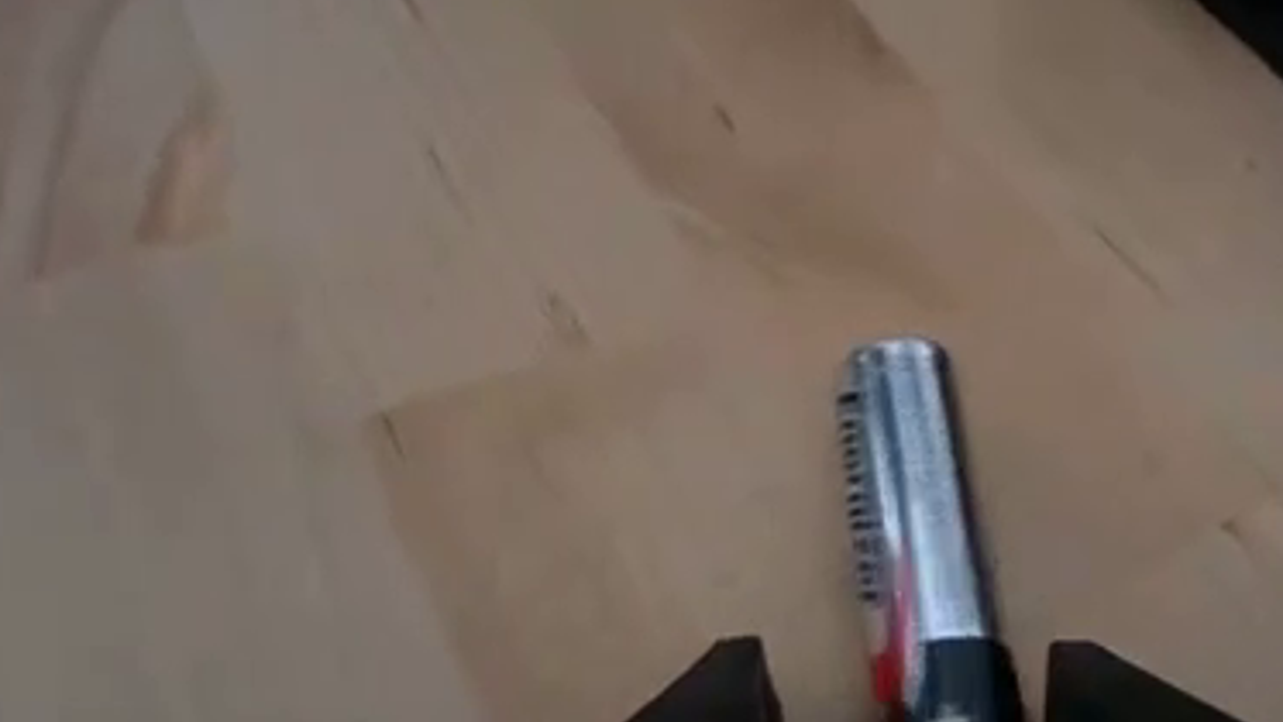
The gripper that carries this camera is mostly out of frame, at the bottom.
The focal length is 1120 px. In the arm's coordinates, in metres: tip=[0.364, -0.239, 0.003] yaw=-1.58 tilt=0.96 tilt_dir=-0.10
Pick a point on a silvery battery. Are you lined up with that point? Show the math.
Silvery battery: at (916, 582)
Where the gripper would land if lowered vertically: (884, 699)
Gap right in the picture ≈ 0.003 m
Gap up in the picture ≈ 0.009 m
Picture right, in the arm's axes = (cos(yaw), sin(yaw)) = (cos(-1.58), sin(-1.58)) = (-0.009, -1.000)
Picture up, in the arm's axes = (-sin(yaw), cos(yaw)) = (1.000, -0.009)
Move = gap right × picture right + gap up × picture up = 0.003 × (-0.009, -1.000) + 0.009 × (1.000, -0.009) = (0.009, -0.003) m
Goal = tip + move = (0.364, -0.239) + (0.009, -0.003) = (0.373, -0.242) m
Distance to move = √(0.009² + (-0.003)²) = 0.009 m
Lined up (within 0.02 m)? 0.009 < 0.02, so yes
